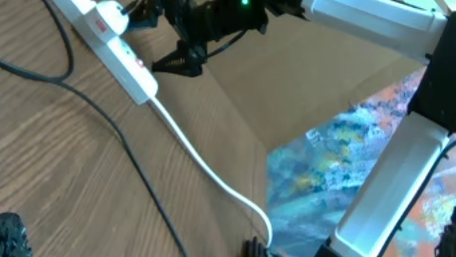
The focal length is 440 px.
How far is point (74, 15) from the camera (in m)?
0.586
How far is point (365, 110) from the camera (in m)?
1.072
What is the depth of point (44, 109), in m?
0.454
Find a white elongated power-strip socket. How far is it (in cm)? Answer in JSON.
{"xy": [96, 18], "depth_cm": 57.7}
